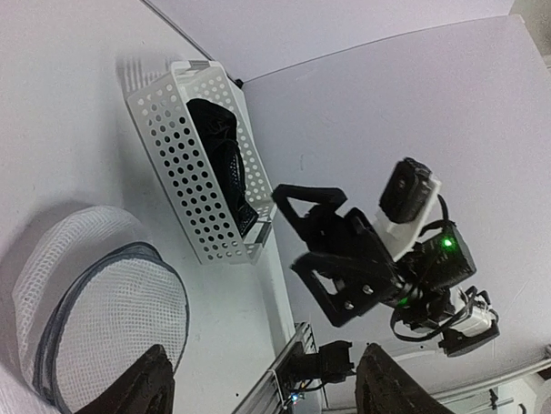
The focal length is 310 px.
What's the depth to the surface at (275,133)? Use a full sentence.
The z-distance from the camera to the surface at (275,133) is 888 mm.
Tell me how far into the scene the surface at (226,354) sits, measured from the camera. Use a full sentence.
The z-distance from the camera to the surface at (226,354) is 444 mm.
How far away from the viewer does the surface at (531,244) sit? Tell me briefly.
The surface at (531,244) is at a depth of 651 mm.
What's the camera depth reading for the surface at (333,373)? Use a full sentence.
From where the picture was taken, the surface at (333,373) is about 578 mm away.
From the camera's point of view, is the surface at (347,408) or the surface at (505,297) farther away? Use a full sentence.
From the camera's viewpoint, the farther of the surface at (505,297) and the surface at (347,408) is the surface at (347,408).
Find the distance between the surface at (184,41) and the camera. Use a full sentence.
From where the picture was taken, the surface at (184,41) is about 566 mm away.
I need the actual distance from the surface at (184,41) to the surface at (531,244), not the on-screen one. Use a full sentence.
The distance separating the surface at (184,41) and the surface at (531,244) is roughly 1007 mm.
